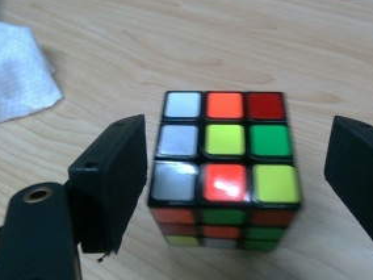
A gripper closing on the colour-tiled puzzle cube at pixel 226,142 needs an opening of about 4.4 centimeters.
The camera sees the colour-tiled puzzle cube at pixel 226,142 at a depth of 9.3 centimeters.
